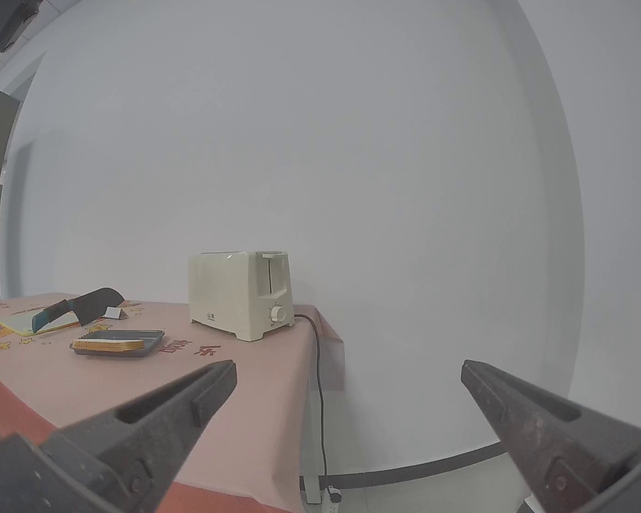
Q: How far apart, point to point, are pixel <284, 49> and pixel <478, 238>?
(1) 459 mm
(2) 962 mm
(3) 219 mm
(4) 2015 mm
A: 2
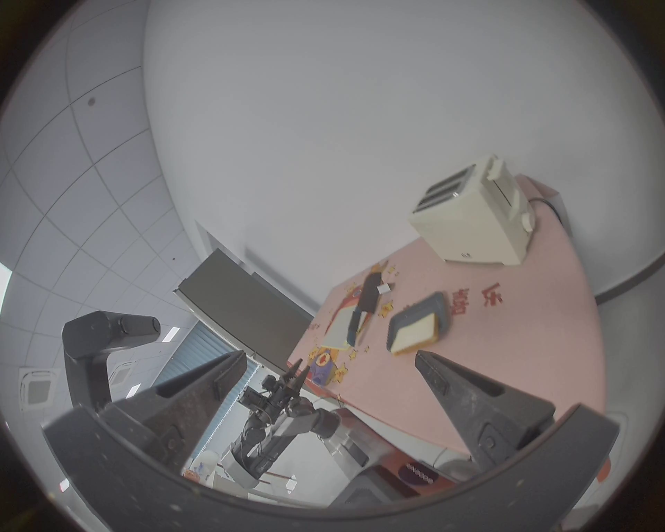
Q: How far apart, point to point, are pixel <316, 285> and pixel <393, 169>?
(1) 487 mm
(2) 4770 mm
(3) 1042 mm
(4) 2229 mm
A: 3
